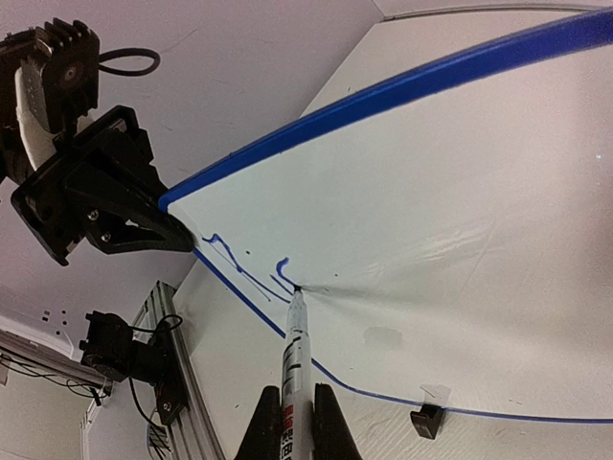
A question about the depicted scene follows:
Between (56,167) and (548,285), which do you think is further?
(56,167)

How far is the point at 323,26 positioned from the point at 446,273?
2.044 ft

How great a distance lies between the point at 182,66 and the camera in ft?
1.62

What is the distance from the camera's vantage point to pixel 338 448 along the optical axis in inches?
2.45

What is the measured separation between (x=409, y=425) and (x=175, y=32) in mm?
621

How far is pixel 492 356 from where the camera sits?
0.12 metres

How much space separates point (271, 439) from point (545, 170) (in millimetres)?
87

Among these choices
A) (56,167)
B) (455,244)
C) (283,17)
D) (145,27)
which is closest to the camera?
(455,244)

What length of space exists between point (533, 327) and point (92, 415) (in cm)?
97.4

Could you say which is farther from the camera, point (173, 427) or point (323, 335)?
point (173, 427)

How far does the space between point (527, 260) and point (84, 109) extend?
0.20 meters

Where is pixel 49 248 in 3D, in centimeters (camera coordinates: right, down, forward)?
(-15.6, 1.1, 16.6)

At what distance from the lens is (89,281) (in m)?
0.56

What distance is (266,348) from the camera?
1.219 ft

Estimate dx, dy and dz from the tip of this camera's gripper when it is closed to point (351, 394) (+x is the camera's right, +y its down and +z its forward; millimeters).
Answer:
(45, 94, 173)

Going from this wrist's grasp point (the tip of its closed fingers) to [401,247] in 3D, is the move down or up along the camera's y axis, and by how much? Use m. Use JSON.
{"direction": "up", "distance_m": 0.046}

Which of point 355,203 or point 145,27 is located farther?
point 145,27

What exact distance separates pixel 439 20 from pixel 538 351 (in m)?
0.54

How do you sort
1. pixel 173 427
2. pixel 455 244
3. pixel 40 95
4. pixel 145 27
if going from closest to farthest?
1. pixel 455 244
2. pixel 40 95
3. pixel 173 427
4. pixel 145 27

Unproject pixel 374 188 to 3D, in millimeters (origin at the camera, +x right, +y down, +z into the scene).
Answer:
(20, -12, 87)

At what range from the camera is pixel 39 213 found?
142 millimetres

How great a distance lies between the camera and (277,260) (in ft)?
0.46

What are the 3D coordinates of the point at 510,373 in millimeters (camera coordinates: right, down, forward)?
(101, 68, 125)

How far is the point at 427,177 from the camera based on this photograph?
0.251 ft

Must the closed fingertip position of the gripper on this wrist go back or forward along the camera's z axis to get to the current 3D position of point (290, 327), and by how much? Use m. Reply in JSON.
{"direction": "forward", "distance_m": 0.030}

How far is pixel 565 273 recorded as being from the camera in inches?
2.96

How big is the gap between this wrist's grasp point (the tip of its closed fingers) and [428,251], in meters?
0.06
